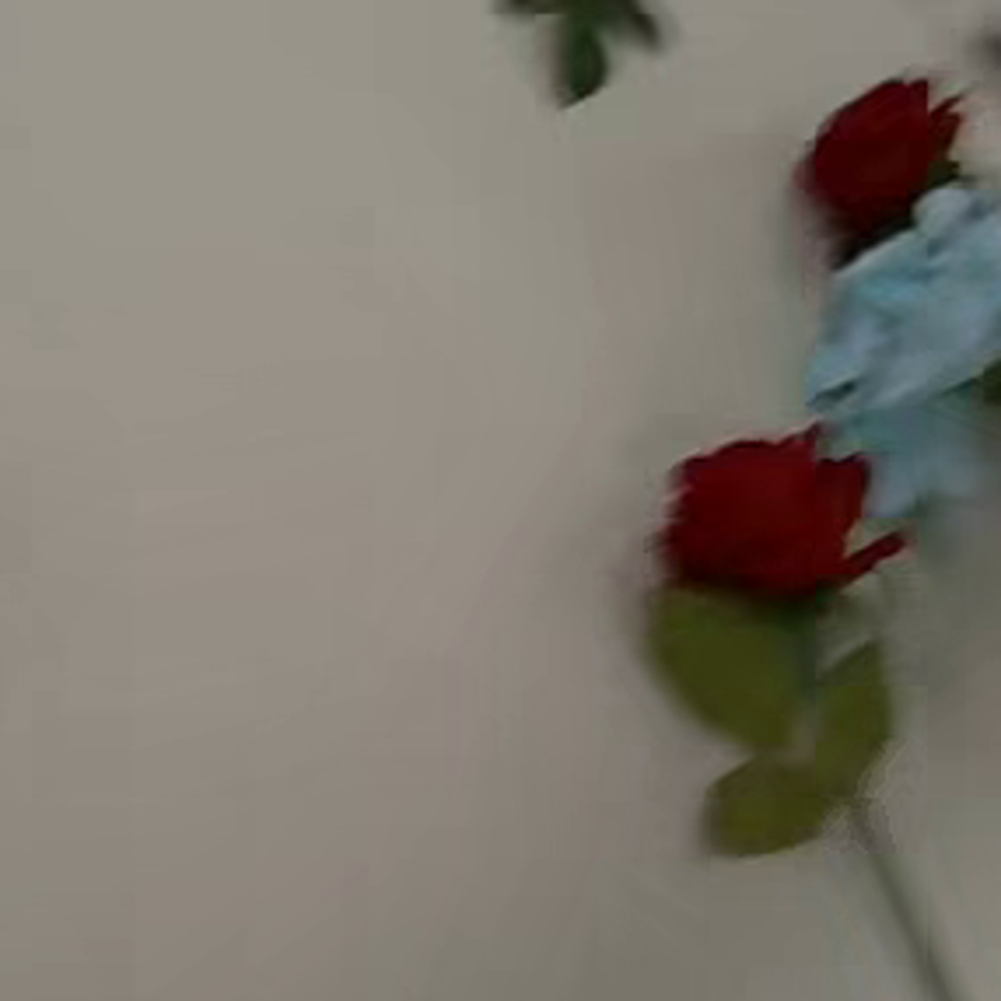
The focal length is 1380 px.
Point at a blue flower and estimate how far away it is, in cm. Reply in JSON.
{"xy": [897, 351], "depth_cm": 56.1}
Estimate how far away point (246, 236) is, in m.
0.53
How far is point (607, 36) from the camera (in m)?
0.69
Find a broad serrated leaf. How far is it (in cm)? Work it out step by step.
Position in the image: (740, 670)
Opposite edges: (649, 641), (802, 692)
Apparent size = √((802 - 649)² + (692 - 641)²) = 161 px
Actual size ≈ 6.3 cm
Depth = focal length · actual size / apparent size = 1380 · 6.3 / 161 = 54.0 cm
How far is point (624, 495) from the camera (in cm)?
54.1
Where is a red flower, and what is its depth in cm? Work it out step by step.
Position in the image: (789, 516)
Opposite edges: (661, 538), (861, 503)
Apparent size = √((861 - 661)² + (538 - 503)²) = 203 px
Actual size ≈ 7.3 cm
Depth = focal length · actual size / apparent size = 1380 · 7.3 / 203 = 49.6 cm
